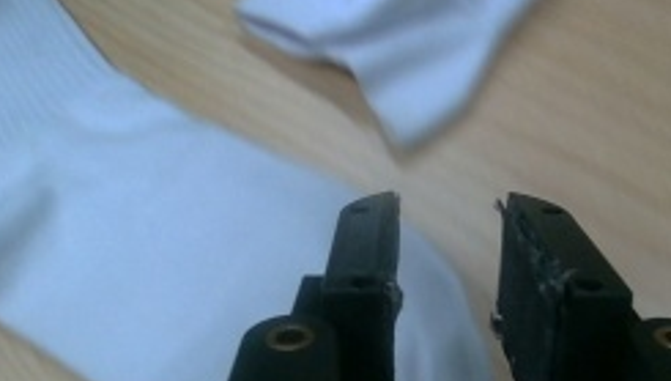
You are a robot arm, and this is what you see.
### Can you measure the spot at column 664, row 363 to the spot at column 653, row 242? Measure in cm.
11.4 centimetres

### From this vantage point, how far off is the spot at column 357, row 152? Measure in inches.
7.4 inches

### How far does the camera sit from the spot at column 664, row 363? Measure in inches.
2.4 inches

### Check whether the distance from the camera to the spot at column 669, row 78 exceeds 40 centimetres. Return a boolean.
False

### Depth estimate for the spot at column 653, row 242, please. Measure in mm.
162 millimetres

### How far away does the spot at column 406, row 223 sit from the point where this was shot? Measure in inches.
6.8 inches

